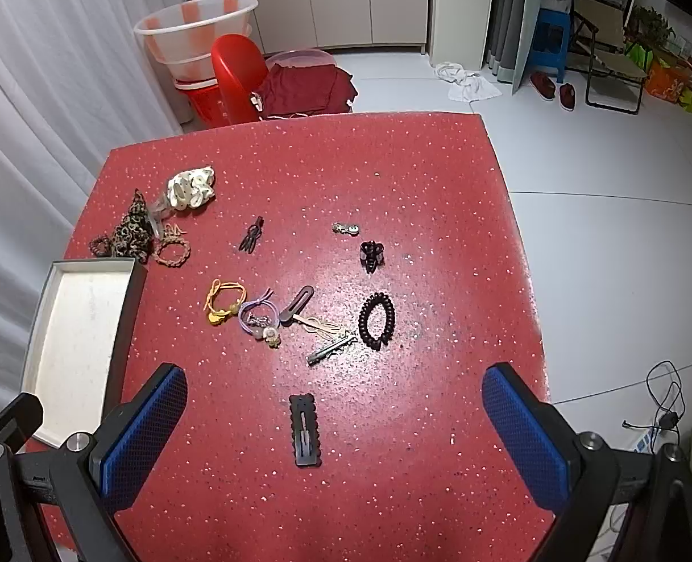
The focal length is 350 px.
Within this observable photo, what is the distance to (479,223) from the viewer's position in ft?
1.479

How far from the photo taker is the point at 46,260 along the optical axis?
1.955 ft

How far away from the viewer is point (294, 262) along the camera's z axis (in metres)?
0.444

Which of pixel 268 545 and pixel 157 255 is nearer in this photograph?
pixel 268 545

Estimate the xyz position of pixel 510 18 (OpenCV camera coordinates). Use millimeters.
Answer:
(761, -1165, 1110)

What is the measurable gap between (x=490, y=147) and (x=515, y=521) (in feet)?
1.759

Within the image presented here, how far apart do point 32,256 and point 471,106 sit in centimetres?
169.6

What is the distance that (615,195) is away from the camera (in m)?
1.118

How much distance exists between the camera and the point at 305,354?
39.2 cm

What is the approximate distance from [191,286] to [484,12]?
170.9 centimetres

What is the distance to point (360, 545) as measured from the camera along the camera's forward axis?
0.964 ft

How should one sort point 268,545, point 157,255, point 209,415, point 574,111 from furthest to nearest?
point 574,111 → point 157,255 → point 209,415 → point 268,545

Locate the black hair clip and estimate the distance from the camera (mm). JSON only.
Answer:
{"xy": [306, 428], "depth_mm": 350}

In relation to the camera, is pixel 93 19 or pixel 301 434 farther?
pixel 93 19

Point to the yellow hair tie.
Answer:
[224, 301]

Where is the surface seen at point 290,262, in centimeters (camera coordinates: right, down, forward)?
(-7.1, -2.4, 44.5)

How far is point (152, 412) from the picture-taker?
0.274 ft

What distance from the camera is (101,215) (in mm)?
521

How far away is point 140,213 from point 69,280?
0.623 ft
